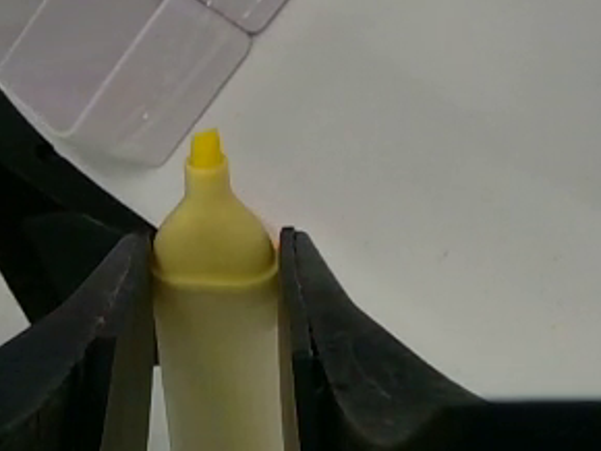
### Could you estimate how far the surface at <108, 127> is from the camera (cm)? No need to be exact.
40cm

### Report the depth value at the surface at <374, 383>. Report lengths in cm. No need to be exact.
8cm

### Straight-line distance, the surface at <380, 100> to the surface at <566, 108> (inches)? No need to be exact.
3in

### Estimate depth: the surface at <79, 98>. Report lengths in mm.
414mm

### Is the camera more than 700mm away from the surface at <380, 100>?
no

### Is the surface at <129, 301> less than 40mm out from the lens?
no

